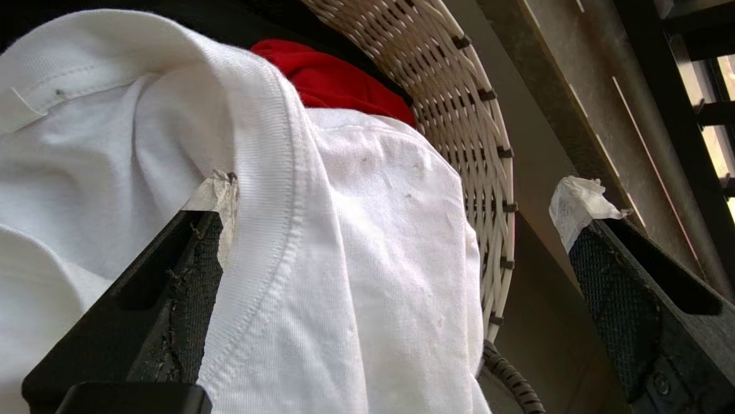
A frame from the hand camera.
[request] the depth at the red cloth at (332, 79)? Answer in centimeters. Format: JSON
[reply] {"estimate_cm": 24.5}
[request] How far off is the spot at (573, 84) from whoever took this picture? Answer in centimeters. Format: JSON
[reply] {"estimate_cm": 42.3}
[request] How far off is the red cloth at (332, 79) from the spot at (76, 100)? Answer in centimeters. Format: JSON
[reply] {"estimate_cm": 13.3}
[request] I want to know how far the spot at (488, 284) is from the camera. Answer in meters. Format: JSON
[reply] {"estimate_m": 0.293}
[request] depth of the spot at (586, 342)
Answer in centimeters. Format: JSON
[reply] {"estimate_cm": 101.2}
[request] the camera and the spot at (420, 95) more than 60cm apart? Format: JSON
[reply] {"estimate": false}
